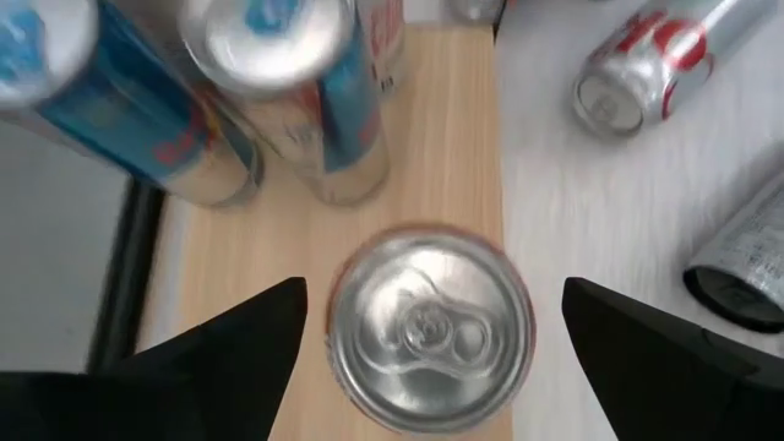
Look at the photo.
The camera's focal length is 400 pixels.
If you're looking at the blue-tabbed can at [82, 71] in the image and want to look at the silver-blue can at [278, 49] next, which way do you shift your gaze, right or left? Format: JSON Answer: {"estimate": "right"}
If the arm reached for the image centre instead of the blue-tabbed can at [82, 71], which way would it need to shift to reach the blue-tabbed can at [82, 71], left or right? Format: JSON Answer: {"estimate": "left"}
